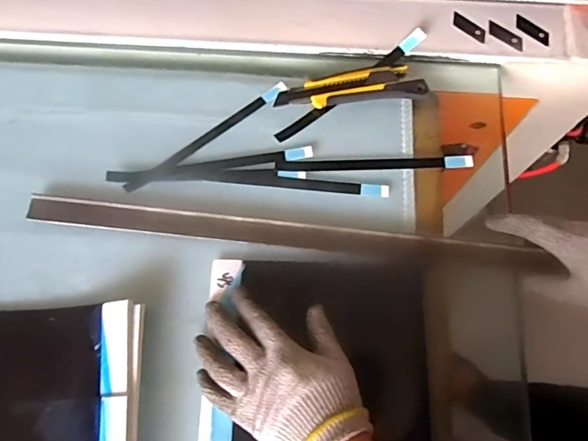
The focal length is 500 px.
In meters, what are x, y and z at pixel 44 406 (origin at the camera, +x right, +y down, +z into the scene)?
(-0.220, 0.164, 0.436)

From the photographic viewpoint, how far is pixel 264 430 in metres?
0.408

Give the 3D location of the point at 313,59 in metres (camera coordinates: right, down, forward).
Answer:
(0.022, -0.183, 0.562)

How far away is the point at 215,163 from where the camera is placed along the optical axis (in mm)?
513

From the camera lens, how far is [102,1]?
0.540 metres

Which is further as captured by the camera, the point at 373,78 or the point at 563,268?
the point at 373,78

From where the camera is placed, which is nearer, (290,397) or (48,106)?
(290,397)

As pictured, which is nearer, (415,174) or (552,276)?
(552,276)

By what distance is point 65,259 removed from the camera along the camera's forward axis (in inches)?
19.15

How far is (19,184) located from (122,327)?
0.197 m

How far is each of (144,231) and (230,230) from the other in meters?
0.086

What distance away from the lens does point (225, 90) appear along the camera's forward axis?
54.9 cm

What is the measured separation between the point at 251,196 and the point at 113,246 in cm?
14.4

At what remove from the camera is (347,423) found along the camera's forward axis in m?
0.386

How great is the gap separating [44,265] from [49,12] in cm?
28.4

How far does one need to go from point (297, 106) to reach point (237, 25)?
0.120m

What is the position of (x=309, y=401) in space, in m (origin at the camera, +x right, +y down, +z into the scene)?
(0.012, 0.146, 0.399)

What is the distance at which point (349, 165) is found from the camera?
515 millimetres

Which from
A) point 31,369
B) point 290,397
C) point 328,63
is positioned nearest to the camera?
point 290,397

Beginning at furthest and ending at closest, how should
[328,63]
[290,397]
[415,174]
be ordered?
1. [328,63]
2. [415,174]
3. [290,397]

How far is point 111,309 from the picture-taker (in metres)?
0.447

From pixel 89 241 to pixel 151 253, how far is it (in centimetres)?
6.4

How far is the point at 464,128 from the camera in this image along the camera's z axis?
702 millimetres
